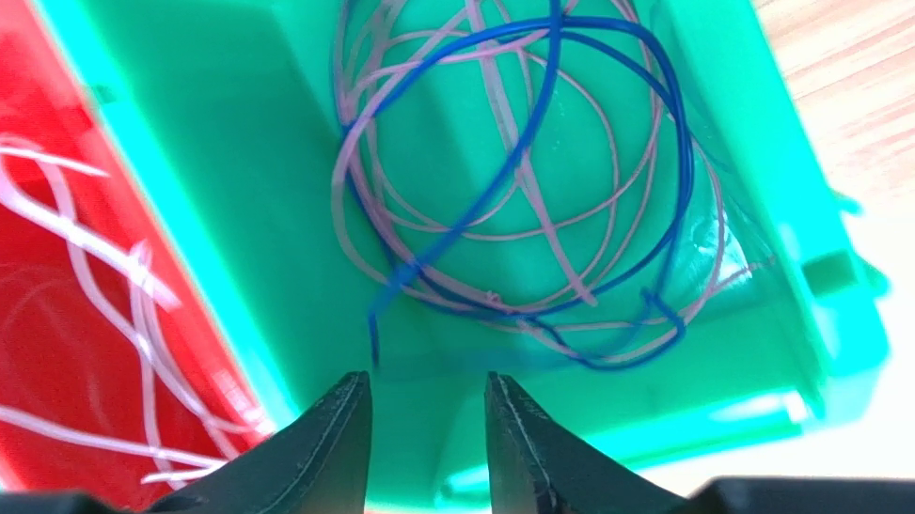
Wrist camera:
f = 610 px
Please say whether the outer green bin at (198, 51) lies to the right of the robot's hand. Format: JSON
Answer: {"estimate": false}
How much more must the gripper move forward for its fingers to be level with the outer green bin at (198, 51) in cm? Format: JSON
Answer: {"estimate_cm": 6.4}
